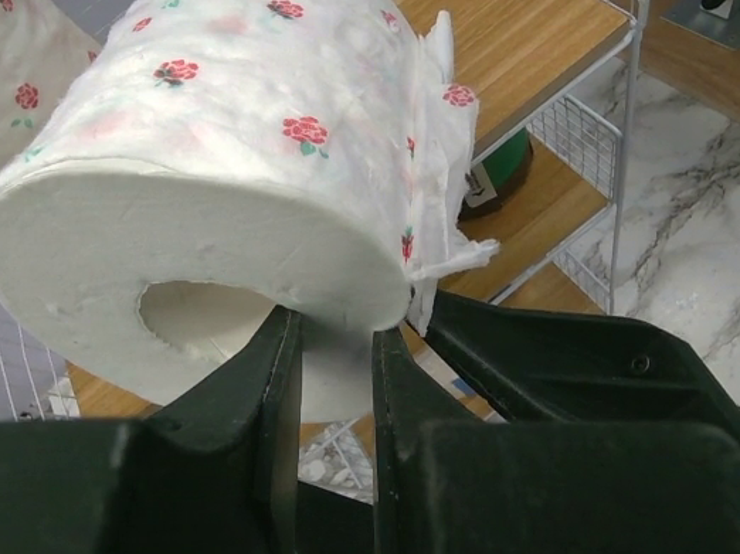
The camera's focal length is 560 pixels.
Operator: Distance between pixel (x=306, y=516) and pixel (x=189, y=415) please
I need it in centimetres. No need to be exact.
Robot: 13
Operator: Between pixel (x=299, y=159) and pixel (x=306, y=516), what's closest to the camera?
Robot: pixel (x=299, y=159)
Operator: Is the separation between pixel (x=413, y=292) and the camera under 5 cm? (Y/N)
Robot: N.
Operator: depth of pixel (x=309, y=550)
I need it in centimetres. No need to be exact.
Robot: 18
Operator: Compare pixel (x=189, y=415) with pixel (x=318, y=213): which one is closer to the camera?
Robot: pixel (x=189, y=415)
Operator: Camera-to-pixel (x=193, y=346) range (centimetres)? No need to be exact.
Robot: 15
